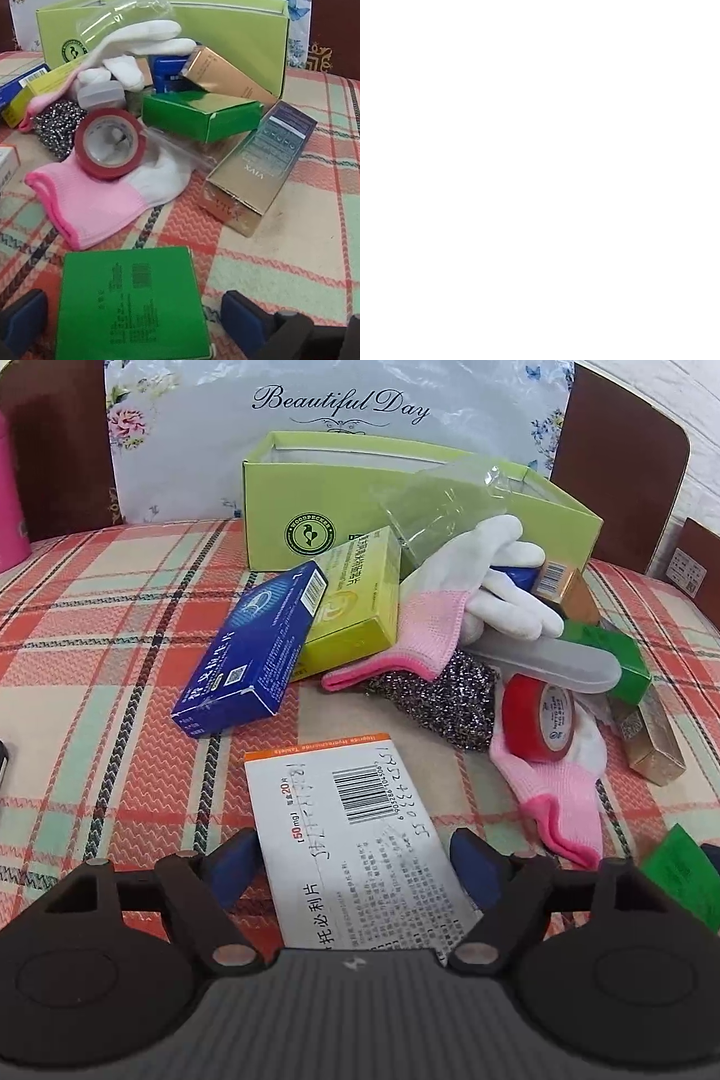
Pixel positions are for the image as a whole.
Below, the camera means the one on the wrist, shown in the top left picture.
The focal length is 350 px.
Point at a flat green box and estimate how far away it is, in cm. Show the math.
Location: (131, 309)
Opposite edges: (57, 319), (203, 310)
Size in the image = sqrt((203 - 57)**2 + (319 - 310)**2) = 146 px
Actual size ~ 5.6 cm
Distance = focal length * actual size / size in the image = 350 * 5.6 / 146 = 13.4 cm
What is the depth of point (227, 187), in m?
0.19
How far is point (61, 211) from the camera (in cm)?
20.5
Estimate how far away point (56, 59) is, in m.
0.38
